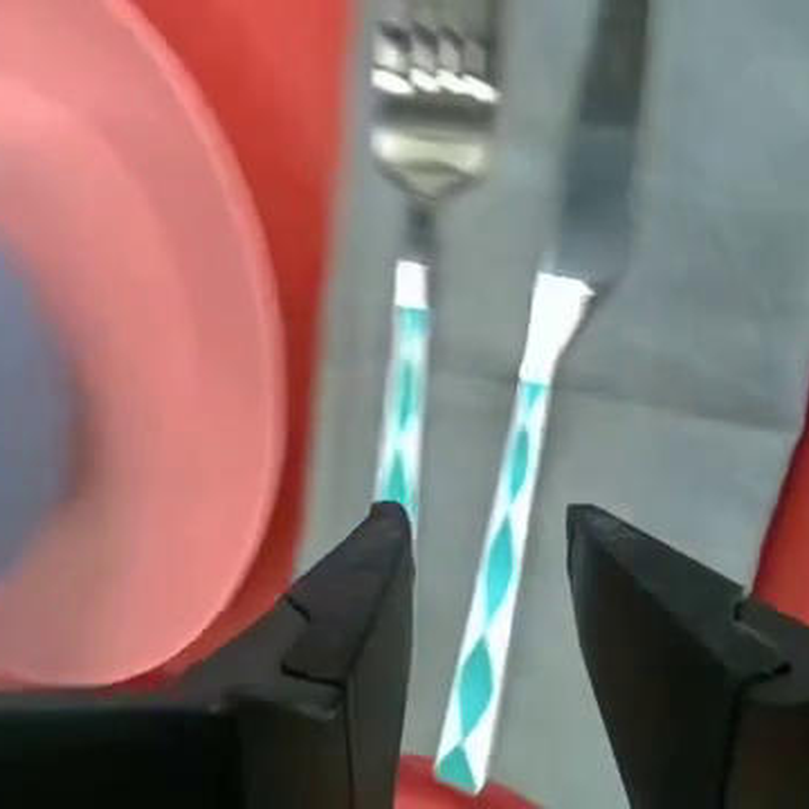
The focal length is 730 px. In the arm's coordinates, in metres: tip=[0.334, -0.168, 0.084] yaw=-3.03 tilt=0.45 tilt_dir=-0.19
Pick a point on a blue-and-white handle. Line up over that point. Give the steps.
Blue-and-white handle: pixel (560, 293)
Where the gripper would land: (608, 420)
Offset right in the image ~ -0.013 m
Offset up in the image ~ 0.031 m
Image right, in the arm's axes = (cos(yaw), sin(yaw)) = (cos(-3.03), sin(-3.03)) = (-0.994, -0.111)
Image up, in the arm's axes = (-sin(yaw), cos(yaw)) = (0.111, -0.994)
Move = offset right * image right + offset up * image up = -0.013 * (-0.994, -0.111) + 0.031 * (0.111, -0.994) = (0.016, -0.029) m
Goal = tip + move = (0.334, -0.168) + (0.016, -0.029) = (0.350, -0.197) m
Distance to move = sqrt(0.016**2 + (-0.029)**2) = 0.033 m
Lined up to begin with (within 0.02 m)? 0.033 >= 0.02, so no
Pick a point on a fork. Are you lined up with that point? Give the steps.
Fork: pixel (434, 48)
Where the gripper would land: (608, 420)
Offset right in the image ~ -0.044 m
Offset up in the image ~ 0.086 m
Image right, in the arm's axes = (cos(yaw), sin(yaw)) = (cos(-3.03), sin(-3.03)) = (-0.994, -0.111)
Image up, in the arm's axes = (-sin(yaw), cos(yaw)) = (0.111, -0.994)
Move = offset right * image right + offset up * image up = -0.044 * (-0.994, -0.111) + 0.086 * (0.111, -0.994) = (0.053, -0.081) m
Goal = tip + move = (0.334, -0.168) + (0.053, -0.081) = (0.387, -0.249) m
Distance to move = sqrt(0.053**2 + (-0.081)**2) = 0.097 m
Lined up (within 0.02 m)? 0.097 >= 0.02, so no
